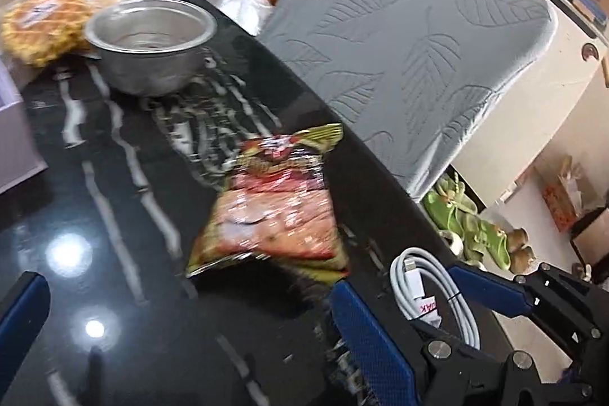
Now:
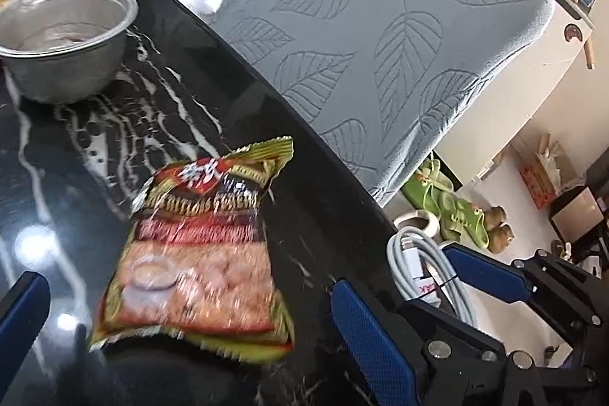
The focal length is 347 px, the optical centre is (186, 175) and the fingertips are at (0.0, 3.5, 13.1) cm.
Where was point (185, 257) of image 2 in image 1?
[269, 201]
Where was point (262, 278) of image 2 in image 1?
[326, 215]
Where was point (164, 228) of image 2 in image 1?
[252, 181]
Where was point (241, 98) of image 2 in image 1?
[294, 103]
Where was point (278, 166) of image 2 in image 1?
[332, 143]
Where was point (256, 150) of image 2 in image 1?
[314, 132]
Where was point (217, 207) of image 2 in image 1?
[290, 166]
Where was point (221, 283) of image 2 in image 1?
[296, 219]
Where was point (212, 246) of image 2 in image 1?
[288, 193]
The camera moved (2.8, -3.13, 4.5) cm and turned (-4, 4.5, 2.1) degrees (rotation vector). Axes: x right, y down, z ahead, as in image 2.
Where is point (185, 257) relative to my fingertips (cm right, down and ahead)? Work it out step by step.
Same point in image 1: (269, 201)
Lens distortion: small
Corrected for the turn = (269, 201) rotated by (4, -4.5, -2.1) degrees = (241, 174)
Parallax in y = 174 − 257 = -83 px
Pixels from centre = 174 − 175 = -1 px
Depth = (focal length × move down − pixels from centre × move ahead) ÷ parallax = (347 × (-3.13) − (-1) × 4.5) ÷ (-83) = (-1086.11 − (-4.5)) ÷ (-83) = -1081.61 ÷ (-83) = 13.0 cm
Right of the camera = (x − centre x) × depth ÷ focal length = (185 − 186) × 13.0 ÷ 347 = 0.0 cm
Down from the camera = (y − centre y) × depth ÷ focal length = (257 − 175) × 13.0 ÷ 347 = 3.1 cm
From the fingertips = (right, down, depth) − fingertips = (0.0, 3.1, 13.0) − (0.0, 3.5, 13.1) = (0.0, -0.4, -0.1) cm
Would closing now pinch that exact spot? yes
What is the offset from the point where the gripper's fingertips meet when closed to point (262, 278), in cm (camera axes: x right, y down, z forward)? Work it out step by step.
Same point in image 1: (326, 215)
Lens distortion: small
Corrected for the turn = (326, 215) rotated by (4, -4.5, -2.1) degrees = (295, 185)
Parallax in y = 185 − 278 = -93 px
Pixels from centre = 185 − 175 = 10 px
Depth = (focal length × move down − pixels from centre × move ahead) ÷ parallax = (347 × (-3.13) − 10 × 4.5) ÷ (-93) = (-1086.11 − 45) ÷ (-93) = -1131.11 ÷ (-93) = 12.2 cm
Right of the camera ≈ 2.8 cm
Down from the camera ≈ 3.8 cm
From the fingertips = (right, down, depth) − fingertips = (2.8, 3.8, 12.2) − (0.0, 3.5, 13.1) = (2.8, 0.3, -0.9) cm
Would closing now pinch that exact spot? maybe
